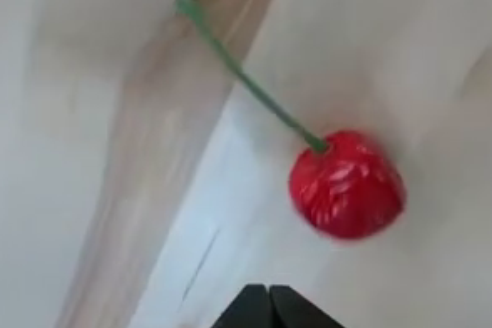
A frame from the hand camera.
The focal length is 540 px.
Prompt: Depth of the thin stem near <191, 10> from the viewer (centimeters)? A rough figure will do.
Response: Close to 11 cm.

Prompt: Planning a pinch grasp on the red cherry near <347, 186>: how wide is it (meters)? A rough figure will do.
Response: It measures about 0.02 m.

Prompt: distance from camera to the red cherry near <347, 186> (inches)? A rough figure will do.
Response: Maybe 5 in.

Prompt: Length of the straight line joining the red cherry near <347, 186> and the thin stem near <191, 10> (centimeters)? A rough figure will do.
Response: About 5 cm apart.

